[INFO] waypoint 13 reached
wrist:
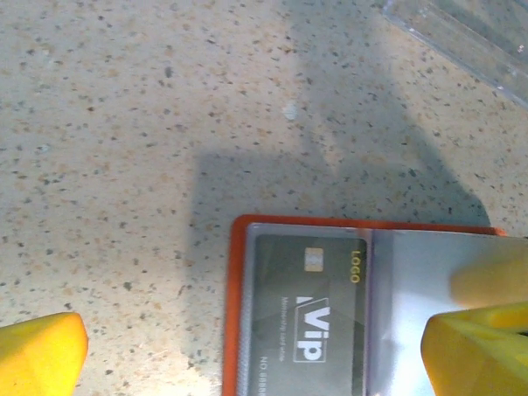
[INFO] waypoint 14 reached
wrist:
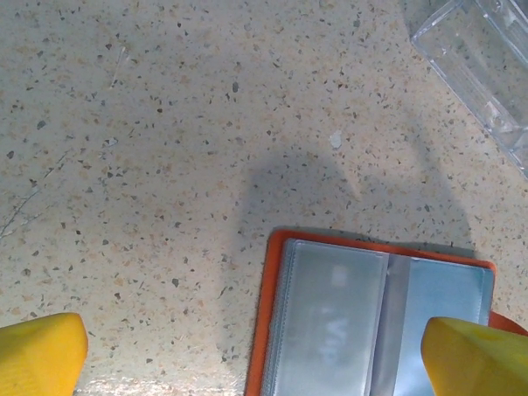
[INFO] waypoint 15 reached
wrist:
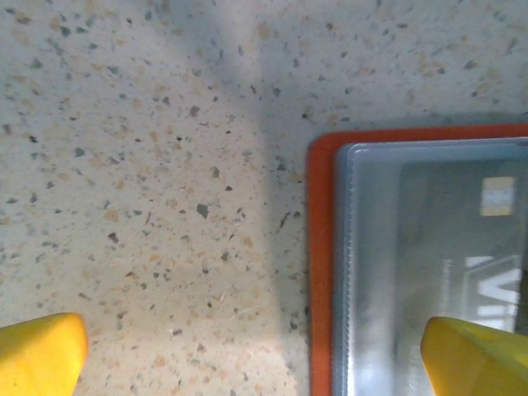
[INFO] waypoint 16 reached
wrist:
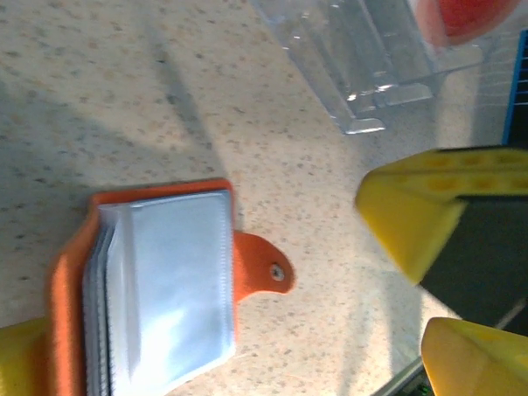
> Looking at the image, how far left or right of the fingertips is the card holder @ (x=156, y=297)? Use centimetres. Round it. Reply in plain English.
Estimate: 4 centimeters to the left.
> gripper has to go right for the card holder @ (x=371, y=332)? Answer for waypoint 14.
yes
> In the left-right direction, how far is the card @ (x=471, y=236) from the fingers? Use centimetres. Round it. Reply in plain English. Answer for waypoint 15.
Roughly 6 centimeters to the right for the card @ (x=471, y=236).
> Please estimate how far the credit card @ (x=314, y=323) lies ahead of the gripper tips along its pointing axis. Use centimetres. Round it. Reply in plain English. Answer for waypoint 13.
5 centimeters along the approach axis.
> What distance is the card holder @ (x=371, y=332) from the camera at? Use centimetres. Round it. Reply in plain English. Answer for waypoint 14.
18 centimeters from the camera.
